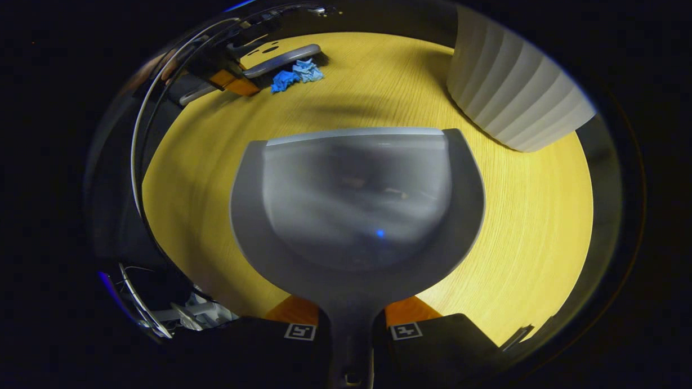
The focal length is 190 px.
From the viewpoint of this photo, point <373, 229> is 14.0 cm away.
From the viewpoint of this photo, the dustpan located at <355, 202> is 14.8 cm away.
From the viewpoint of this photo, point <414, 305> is 8.0 cm away.
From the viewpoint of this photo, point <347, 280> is 11.7 cm away.
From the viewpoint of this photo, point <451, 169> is 13.7 cm away.
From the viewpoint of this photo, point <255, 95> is 23.8 cm away.
